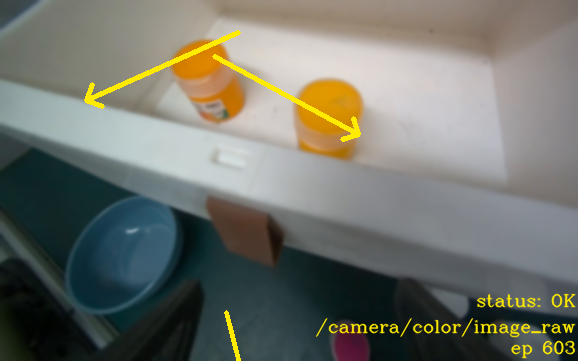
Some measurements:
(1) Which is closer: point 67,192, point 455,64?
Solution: Point 455,64
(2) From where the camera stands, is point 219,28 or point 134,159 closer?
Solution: Point 134,159
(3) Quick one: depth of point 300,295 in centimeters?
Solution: About 23.9 centimeters
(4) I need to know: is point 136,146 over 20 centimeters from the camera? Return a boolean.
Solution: False
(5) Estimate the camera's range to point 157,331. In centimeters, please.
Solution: About 6.8 centimeters
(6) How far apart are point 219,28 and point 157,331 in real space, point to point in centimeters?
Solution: About 23.0 centimeters
